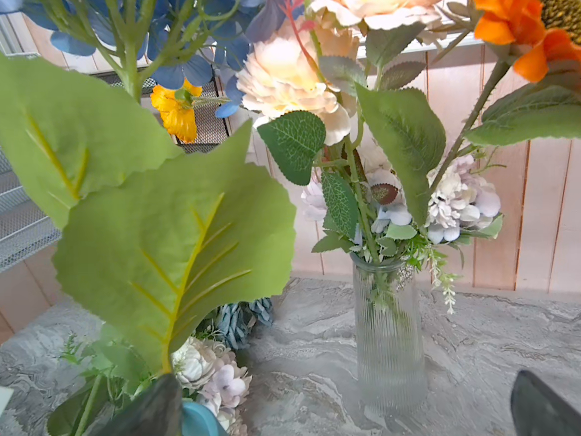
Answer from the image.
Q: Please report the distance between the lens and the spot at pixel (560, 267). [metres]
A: 0.473 metres
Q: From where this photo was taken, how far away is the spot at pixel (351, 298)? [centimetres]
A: 57.2 centimetres
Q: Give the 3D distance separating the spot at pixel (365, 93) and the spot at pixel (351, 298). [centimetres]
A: 45.7 centimetres
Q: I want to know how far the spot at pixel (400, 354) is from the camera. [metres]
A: 0.362 metres
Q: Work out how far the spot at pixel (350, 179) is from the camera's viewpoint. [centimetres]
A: 24.9 centimetres
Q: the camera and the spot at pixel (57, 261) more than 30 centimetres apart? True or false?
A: false
